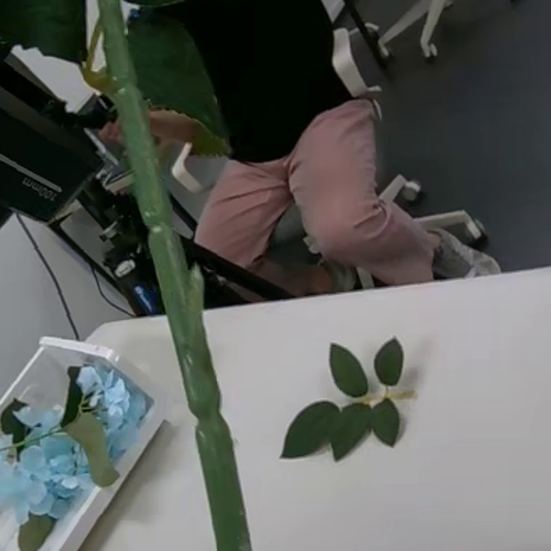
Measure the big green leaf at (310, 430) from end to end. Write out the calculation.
Actual size ≈ 5.6 cm
Opposite edges: (301, 456), (321, 401)
Size in pixels = √((321 - 301)² + (456 - 401)²) = 59 px
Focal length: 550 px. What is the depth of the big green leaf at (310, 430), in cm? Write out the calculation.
Depth = focal length × actual size / size in pixels = 550 × 5.6 / 59 = 52.2 cm
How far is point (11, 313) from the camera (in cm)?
239.9
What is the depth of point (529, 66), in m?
2.02
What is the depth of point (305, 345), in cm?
62.9
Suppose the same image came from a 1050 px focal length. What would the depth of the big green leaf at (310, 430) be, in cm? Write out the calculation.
Depth = focal length × actual size / size in pixels = 1050 × 5.6 / 59 = 99.7 cm
